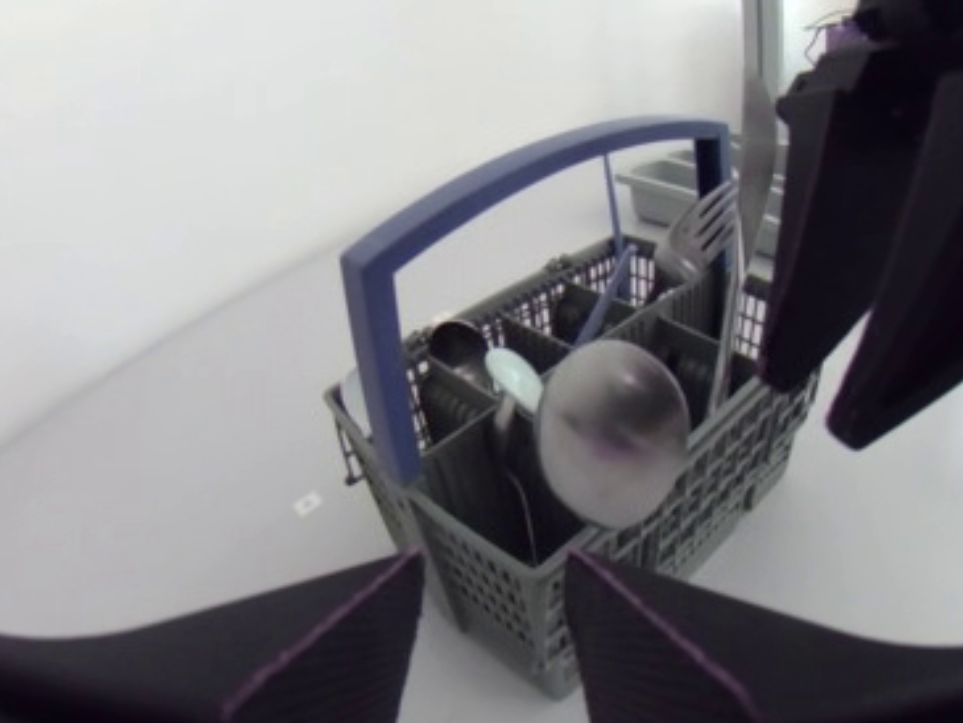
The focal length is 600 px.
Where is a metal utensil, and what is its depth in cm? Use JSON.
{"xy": [610, 410], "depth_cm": 15.1}
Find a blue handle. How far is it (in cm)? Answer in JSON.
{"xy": [452, 207], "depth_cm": 18.0}
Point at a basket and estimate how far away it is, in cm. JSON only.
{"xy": [452, 489], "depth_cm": 24.5}
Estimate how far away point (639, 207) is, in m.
0.642
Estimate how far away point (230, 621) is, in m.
0.061
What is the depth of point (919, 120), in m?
0.108
